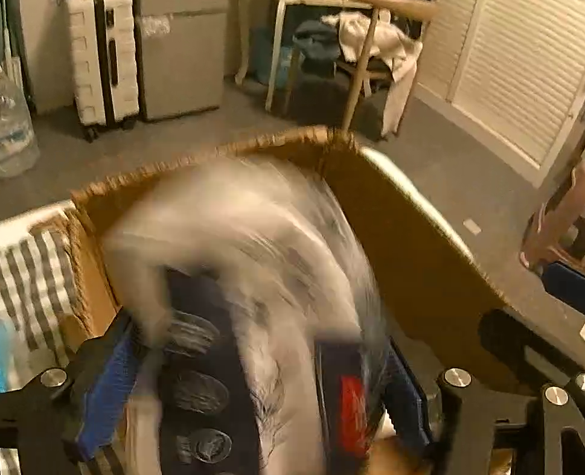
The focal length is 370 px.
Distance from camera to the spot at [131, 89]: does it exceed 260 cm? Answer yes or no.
no

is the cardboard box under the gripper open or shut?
The cardboard box is open at the top.

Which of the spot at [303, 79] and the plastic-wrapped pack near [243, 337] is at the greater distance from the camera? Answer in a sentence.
Seen from the camera, of the spot at [303, 79] and the plastic-wrapped pack near [243, 337] the further one is the spot at [303, 79].

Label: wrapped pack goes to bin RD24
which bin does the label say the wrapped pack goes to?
Bin RD24

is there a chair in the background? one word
Yes

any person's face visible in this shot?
No, none visible

